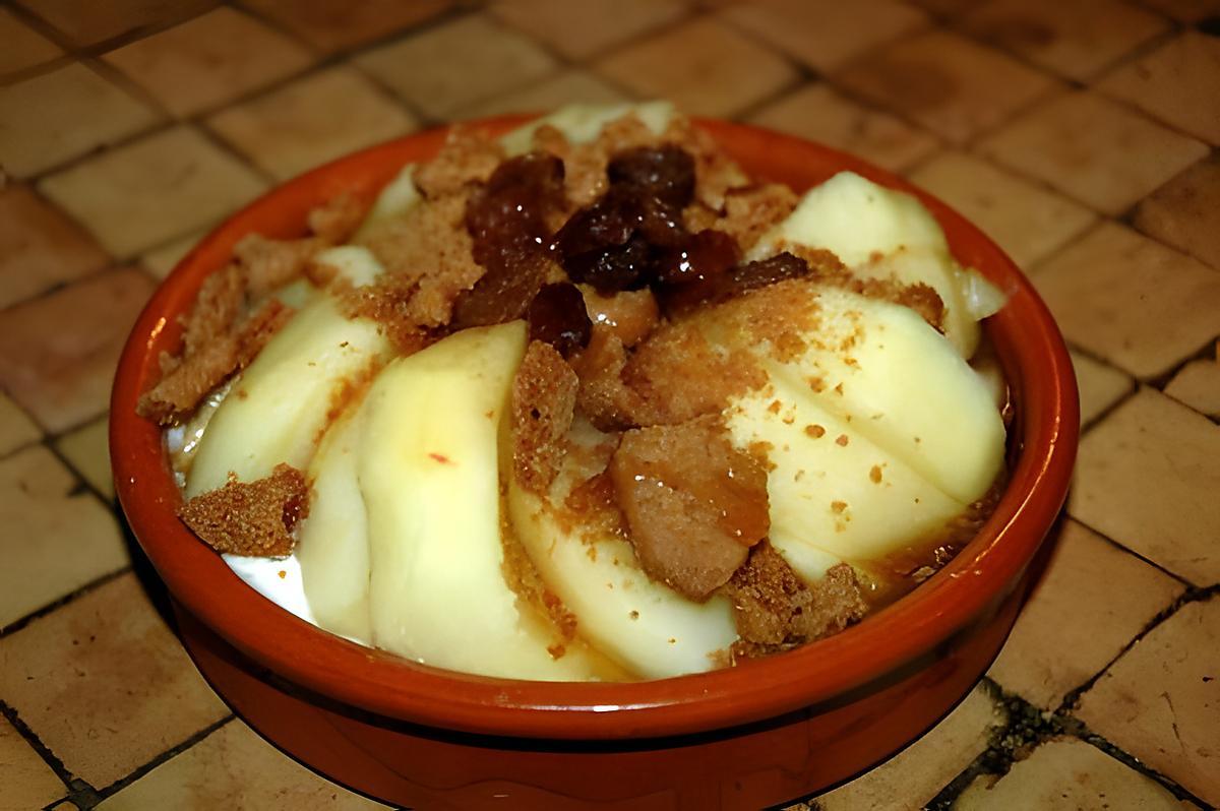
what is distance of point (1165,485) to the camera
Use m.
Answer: ~0.358 meters
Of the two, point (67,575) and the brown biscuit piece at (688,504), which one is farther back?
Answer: point (67,575)
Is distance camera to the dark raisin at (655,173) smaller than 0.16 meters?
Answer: nope
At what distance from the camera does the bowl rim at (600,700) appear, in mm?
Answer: ~280 millimeters
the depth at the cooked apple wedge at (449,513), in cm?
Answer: ~29.5 centimeters
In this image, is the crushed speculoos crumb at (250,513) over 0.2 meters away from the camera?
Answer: yep
